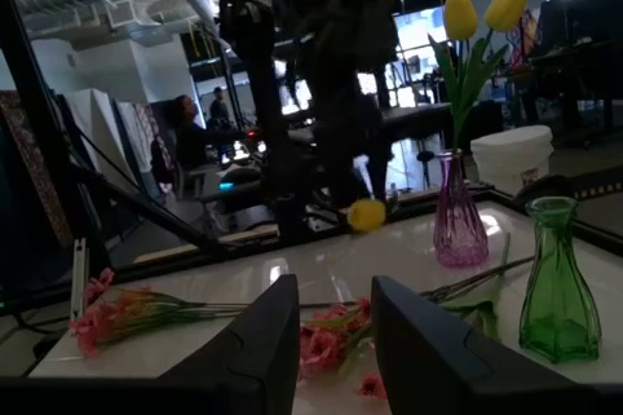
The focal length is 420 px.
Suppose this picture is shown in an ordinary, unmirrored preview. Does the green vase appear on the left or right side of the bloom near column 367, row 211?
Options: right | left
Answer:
right
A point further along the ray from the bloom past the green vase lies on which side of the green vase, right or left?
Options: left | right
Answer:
right
